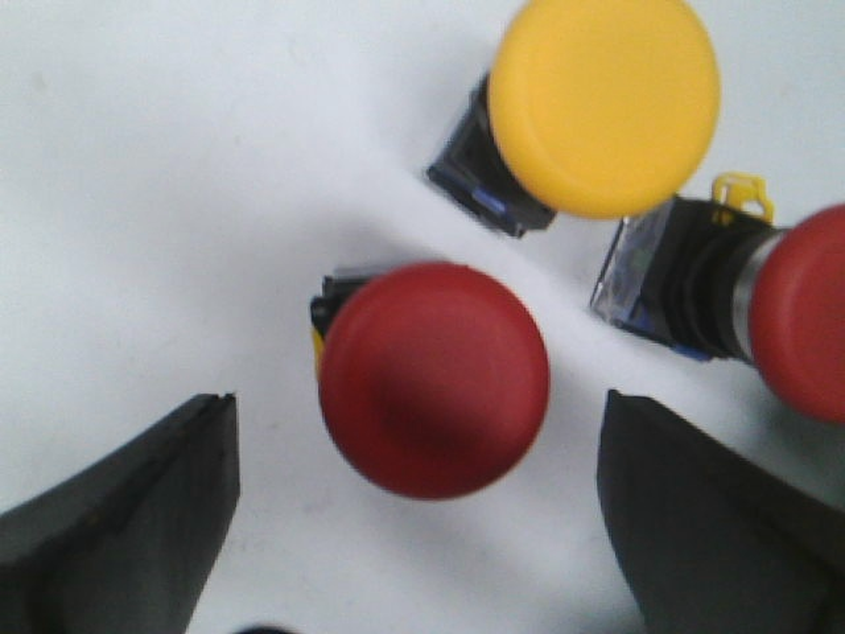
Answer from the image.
The real-world width of the red button at column 436, row 363 is close to 4 cm.
